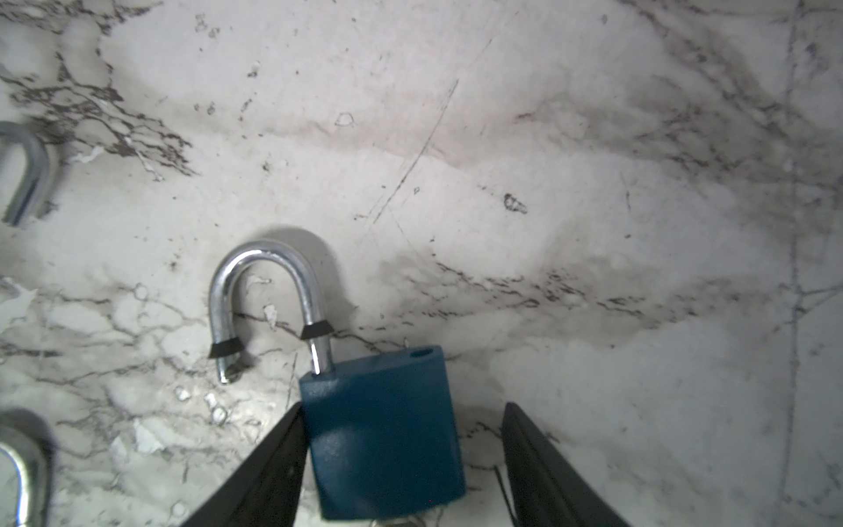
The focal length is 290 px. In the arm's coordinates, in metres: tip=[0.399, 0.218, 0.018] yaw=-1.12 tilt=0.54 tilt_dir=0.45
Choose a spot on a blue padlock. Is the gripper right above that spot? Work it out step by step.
Blue padlock: at (383, 434)
Spot straight below the gripper: (405, 421)
Offset right in the picture ≈ -0.007 m
Offset up in the picture ≈ 0.002 m
Picture right, in the arm's axes = (cos(yaw), sin(yaw)) = (cos(-1.12), sin(-1.12)) = (0.436, -0.900)
Picture up, in the arm's axes = (-sin(yaw), cos(yaw)) = (0.900, 0.436)
Move = offset right · picture right + offset up · picture up = -0.007 · (0.436, -0.900) + 0.002 · (0.900, 0.436) = (-0.001, 0.007) m
Goal = tip + move = (0.399, 0.218) + (-0.001, 0.007) = (0.398, 0.225) m
Length of the move = √((-0.001)² + 0.007²) = 0.007 m
Lined up (within 0.02 m)? 0.007 < 0.02, so yes
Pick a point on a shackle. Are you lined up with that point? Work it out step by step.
Shackle: at (269, 248)
Spot straight below the gripper: (405, 421)
Offset right in the picture ≈ -0.045 m
Offset up in the picture ≈ 0.053 m
Picture right, in the arm's axes = (cos(yaw), sin(yaw)) = (cos(-1.12), sin(-1.12)) = (0.436, -0.900)
Picture up, in the arm's axes = (-sin(yaw), cos(yaw)) = (0.900, 0.436)
Move = offset right · picture right + offset up · picture up = -0.045 · (0.436, -0.900) + 0.053 · (0.900, 0.436) = (0.028, 0.064) m
Goal = tip + move = (0.399, 0.218) + (0.028, 0.064) = (0.427, 0.282) m
Length of the move = √(0.028² + 0.064²) = 0.070 m
Lined up (within 0.02 m)? 0.070 ≥ 0.02, so no
